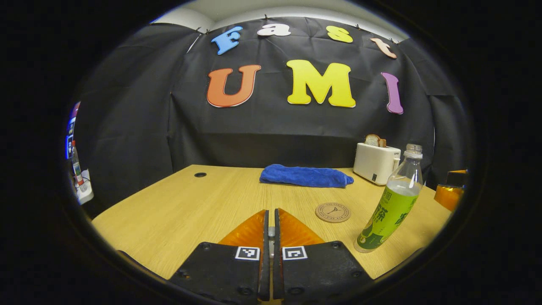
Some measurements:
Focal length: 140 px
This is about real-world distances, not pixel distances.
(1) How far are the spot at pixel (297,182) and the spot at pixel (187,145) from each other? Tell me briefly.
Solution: Straight line: 64.0 centimeters.
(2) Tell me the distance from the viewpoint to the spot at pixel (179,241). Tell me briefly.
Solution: Somewhere near 15.2 centimeters.
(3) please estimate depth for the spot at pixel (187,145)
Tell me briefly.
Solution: It's about 67.7 centimeters away.
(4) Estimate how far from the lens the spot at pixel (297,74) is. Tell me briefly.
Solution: About 54.6 centimeters from the camera.
